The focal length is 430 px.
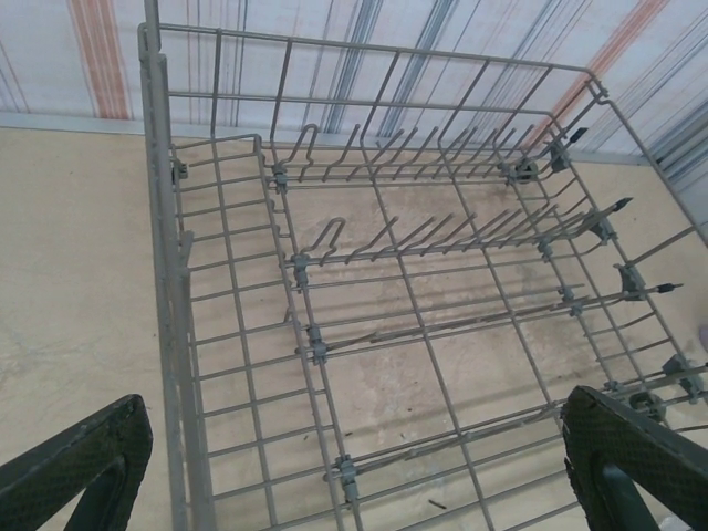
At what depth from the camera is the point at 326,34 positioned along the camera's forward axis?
472 millimetres

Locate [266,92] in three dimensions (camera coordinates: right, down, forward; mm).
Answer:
(-101, -206, 520)

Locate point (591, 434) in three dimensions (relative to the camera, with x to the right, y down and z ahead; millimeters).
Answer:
(47, 33, 83)

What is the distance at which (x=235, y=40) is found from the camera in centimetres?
45.6

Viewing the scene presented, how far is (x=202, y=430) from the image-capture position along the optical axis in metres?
0.348

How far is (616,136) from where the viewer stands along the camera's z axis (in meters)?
0.735

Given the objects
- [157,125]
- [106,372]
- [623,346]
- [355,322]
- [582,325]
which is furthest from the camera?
[623,346]

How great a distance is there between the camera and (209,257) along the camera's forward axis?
1.412ft

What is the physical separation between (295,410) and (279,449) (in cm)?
3.5

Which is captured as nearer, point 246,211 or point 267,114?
point 246,211

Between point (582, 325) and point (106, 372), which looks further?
point (582, 325)

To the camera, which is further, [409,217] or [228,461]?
[409,217]

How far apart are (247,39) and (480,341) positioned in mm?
413

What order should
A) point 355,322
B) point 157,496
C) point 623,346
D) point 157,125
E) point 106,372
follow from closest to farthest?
1. point 157,125
2. point 157,496
3. point 106,372
4. point 355,322
5. point 623,346

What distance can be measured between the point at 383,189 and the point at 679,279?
0.462m

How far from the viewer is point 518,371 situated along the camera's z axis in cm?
46.8

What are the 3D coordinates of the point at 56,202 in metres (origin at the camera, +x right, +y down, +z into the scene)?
(-0.285, -0.058, 0.416)

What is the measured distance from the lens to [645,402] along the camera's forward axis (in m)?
0.466

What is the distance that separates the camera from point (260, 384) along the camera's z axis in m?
0.384

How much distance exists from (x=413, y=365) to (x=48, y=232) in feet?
1.222

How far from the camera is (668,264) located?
633mm

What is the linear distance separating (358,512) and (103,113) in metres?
0.496

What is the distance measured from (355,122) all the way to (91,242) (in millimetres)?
357
